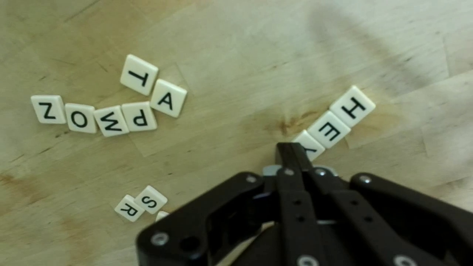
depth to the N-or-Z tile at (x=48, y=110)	17.6 cm
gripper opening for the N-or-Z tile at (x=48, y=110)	2.0 cm
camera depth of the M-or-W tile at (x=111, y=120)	17.4 cm
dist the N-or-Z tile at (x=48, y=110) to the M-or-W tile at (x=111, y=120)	4.1 cm
